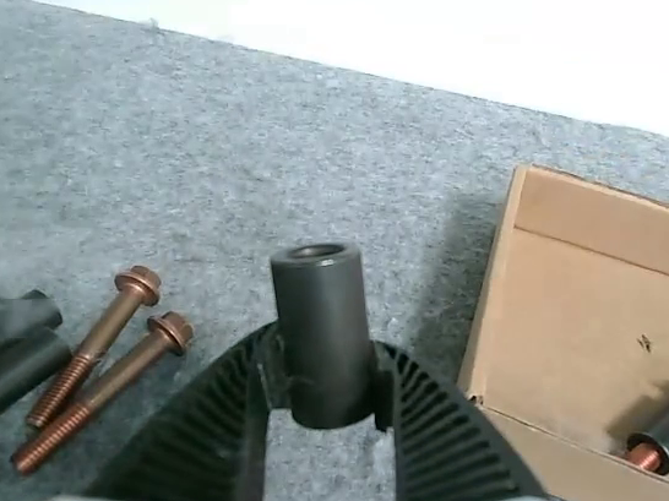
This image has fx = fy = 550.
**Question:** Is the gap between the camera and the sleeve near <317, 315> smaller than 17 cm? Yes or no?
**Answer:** yes

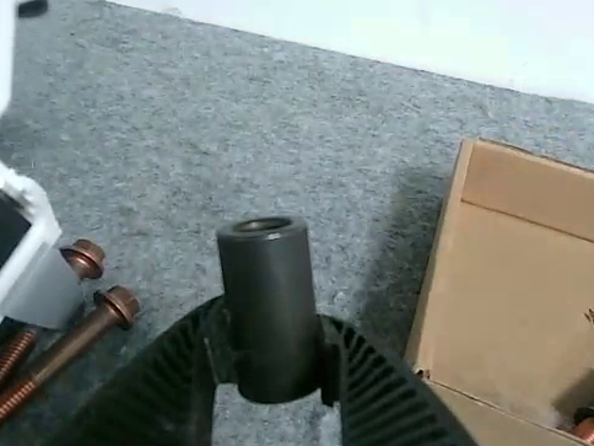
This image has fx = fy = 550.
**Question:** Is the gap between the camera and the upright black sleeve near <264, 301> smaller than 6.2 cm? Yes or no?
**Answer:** no

